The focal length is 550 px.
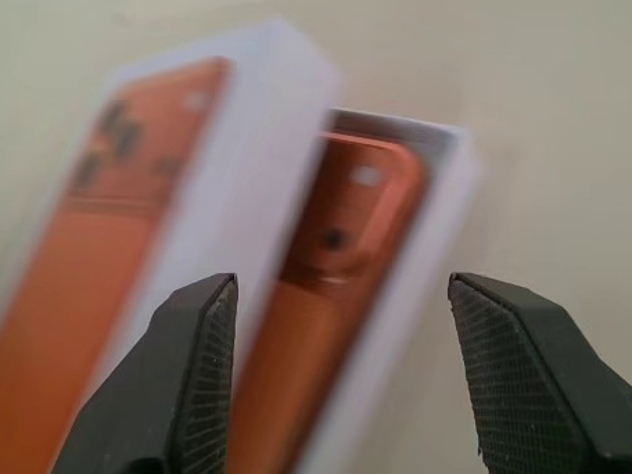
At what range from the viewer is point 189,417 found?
0.199ft

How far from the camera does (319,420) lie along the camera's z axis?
129mm

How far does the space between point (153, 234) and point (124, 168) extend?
41 millimetres

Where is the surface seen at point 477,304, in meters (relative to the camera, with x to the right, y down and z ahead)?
(0.026, 0.011, 0.090)

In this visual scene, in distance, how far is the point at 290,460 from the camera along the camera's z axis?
0.124 m

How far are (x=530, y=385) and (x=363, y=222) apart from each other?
0.253ft

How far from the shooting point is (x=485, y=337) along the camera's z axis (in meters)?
0.086

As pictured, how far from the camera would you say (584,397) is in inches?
2.49

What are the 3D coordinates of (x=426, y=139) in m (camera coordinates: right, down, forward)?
(0.032, -0.028, 0.160)

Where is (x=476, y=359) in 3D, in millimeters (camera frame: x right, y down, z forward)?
(27, 21, 92)

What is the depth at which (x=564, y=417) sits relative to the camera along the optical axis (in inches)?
2.43

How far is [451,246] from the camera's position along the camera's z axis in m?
0.159

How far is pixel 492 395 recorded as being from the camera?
83mm

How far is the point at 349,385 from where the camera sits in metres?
0.134
